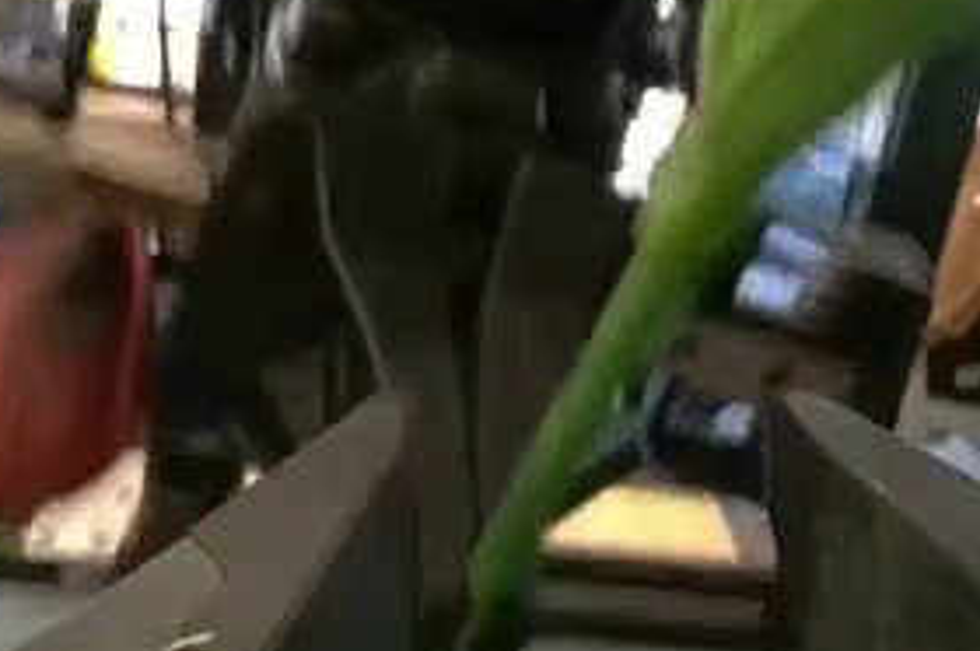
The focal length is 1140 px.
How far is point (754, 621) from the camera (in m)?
0.68
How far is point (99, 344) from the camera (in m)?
0.16
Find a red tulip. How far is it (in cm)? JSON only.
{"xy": [26, 397], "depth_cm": 15.5}
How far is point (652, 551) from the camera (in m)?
0.73
